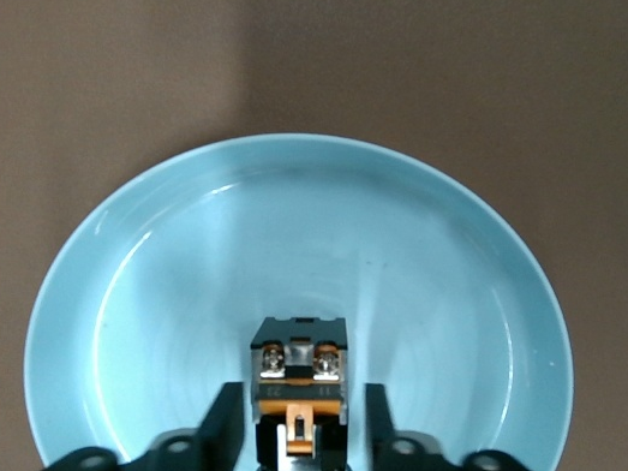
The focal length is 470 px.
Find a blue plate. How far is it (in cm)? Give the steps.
Pixel: (244, 231)
Edge pixels: (42, 287), (565, 331)
Span in the image = sqrt((565 - 42)^2 + (331 - 287)^2) = 525 px
Real span: about 16.9 cm
Depth = focal length * real span / span in the image = 470 * 16.9 / 525 = 15.1 cm
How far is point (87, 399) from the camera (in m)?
0.17
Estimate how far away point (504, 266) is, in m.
0.15
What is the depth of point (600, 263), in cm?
16.4
